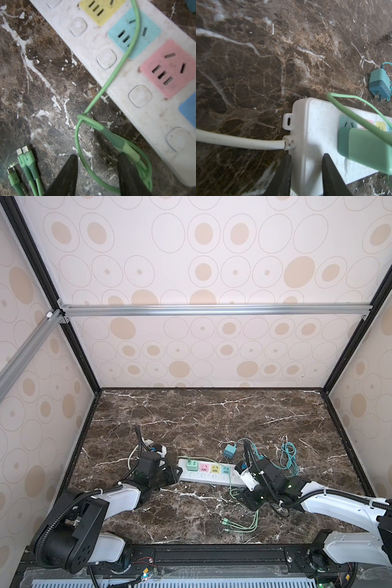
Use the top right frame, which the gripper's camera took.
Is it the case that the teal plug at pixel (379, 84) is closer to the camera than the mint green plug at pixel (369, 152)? no
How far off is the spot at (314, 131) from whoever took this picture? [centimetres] Around 9.5 centimetres.
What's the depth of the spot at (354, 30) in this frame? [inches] It's roughly 8.4 inches from the lens.
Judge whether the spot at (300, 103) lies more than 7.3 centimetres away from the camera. yes
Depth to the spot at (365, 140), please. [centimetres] About 8.3 centimetres from the camera.
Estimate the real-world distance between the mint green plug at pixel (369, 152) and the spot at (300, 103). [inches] Around 2.7 inches, point to point.
